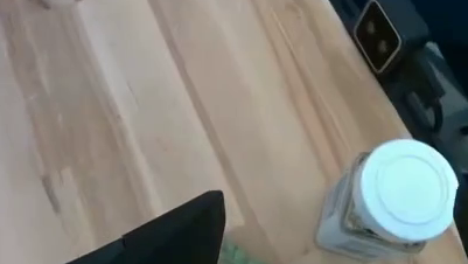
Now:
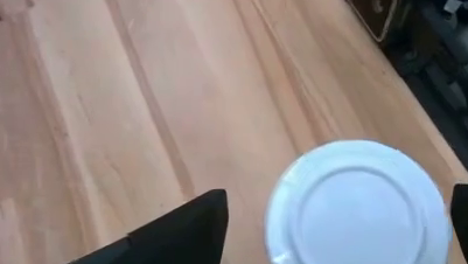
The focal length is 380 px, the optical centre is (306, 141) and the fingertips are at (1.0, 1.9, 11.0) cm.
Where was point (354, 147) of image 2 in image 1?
[406, 144]
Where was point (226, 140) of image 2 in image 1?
[259, 136]
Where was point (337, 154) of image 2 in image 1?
[399, 146]
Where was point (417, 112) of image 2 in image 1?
[400, 127]
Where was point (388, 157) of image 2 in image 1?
[428, 151]
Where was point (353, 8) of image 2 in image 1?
[357, 44]
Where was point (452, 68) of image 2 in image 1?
[429, 98]
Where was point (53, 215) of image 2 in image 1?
[109, 185]
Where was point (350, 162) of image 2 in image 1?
[408, 152]
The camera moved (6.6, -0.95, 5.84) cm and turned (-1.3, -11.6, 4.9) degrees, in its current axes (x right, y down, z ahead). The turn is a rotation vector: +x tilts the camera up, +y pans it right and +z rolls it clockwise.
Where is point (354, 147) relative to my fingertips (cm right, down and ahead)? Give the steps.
Match in image 1: (406, 144)
Lens distortion: small
With the camera's turn undone = (406, 144) rotated by (1.3, 11.6, -4.9) degrees = (494, 123)
Parallax in x = 494 - 354 = 140 px
Pixels from centre = 494 - 306 = 188 px
Depth = (focal length × move right - pixels from centre × move ahead) / parallax = (380 × 6.6 - 188 × 5.84) / 140 = (2508 - 1097.92) / 140 = 1410.08 / 140 = 10.1 cm
Right of the camera = (x - centre x) × depth / focal length = (354 - 306) × 10.1 / 380 = 1.3 cm
Down from the camera = (y - centre y) × depth / focal length = (147 - 141) × 10.1 / 380 = 0.2 cm
Offset = (right, down, depth) - fingertips = (1.3, 0.2, 10.1) - (1.0, 1.9, 11.0) = (0.3, -1.7, -0.9) cm
Between the fingers? no
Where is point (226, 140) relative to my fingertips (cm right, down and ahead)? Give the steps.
Match in image 1: (259, 136)
Lens distortion: small
With the camera's turn undone = (259, 136) rotated by (1.3, 11.6, -4.9) degrees = (336, 128)
Parallax in x = 336 - 226 = 110 px
Pixels from centre = 336 - 306 = 30 px
Depth = (focal length × move right - pixels from centre × move ahead) / parallax = (380 × 6.6 - 30 × 5.84) / 110 = (2508 - 175.2) / 110 = 2332.8 / 110 = 21.2 cm
Right of the camera = (x - centre x) × depth / focal length = (226 - 306) × 21.2 / 380 = -4.5 cm
Down from the camera = (y - centre y) × depth / focal length = (140 - 141) × 21.2 / 380 = -0.1 cm
Offset = (right, down, depth) - fingertips = (-4.5, -0.1, 21.2) - (1.0, 1.9, 11.0) = (-5.5, -2.0, 10.2) cm
Between the fingers? no
